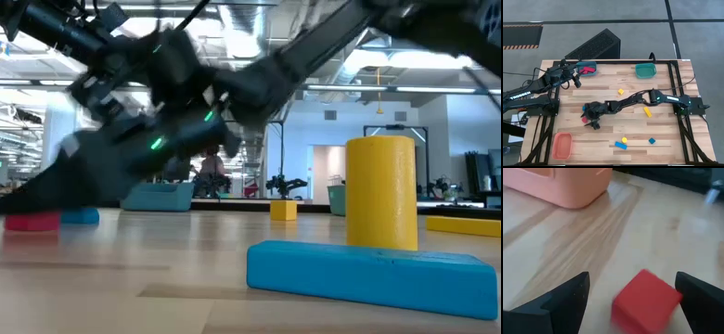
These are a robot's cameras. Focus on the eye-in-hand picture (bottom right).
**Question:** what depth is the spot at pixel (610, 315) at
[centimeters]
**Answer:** approx. 9.5 cm

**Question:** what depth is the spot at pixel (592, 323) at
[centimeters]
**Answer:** approx. 9.2 cm

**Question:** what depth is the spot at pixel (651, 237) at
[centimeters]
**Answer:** approx. 14.3 cm

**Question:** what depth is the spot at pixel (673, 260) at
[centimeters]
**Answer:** approx. 12.6 cm

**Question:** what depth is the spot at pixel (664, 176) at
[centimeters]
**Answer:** approx. 24.2 cm

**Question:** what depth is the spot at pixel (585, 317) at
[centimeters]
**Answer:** approx. 9.4 cm

